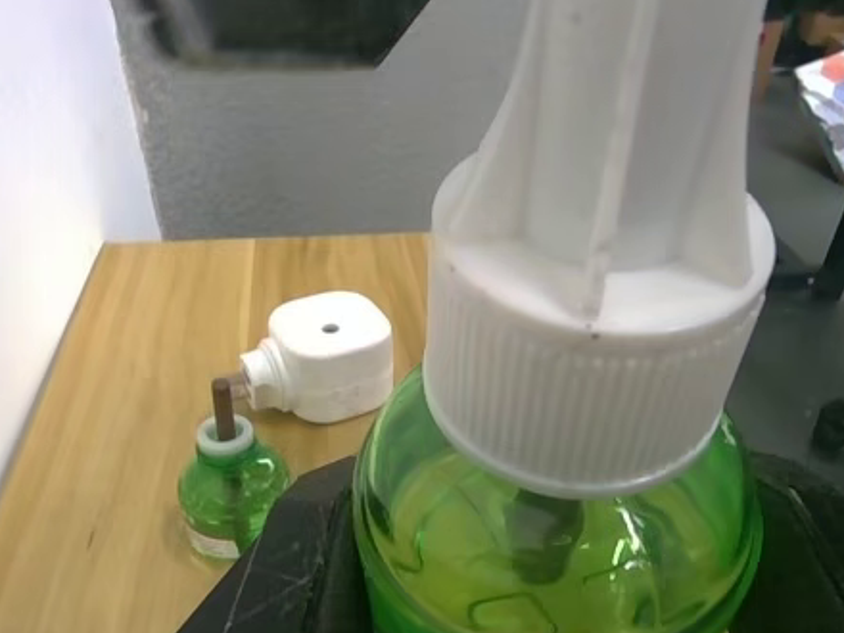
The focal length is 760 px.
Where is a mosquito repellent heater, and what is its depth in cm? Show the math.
Position in the image: (325, 355)
Endpoints: (242, 371), (392, 346)
Span in the image = √((392 − 242)² + (371 − 346)²) = 152 px
Physical span ≈ 6.6 cm
Depth = focal length × physical span / span in the image = 760 × 6.6 / 152 = 33.0 cm
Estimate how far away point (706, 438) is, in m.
0.064
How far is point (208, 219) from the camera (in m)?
0.648
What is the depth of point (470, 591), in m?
0.069
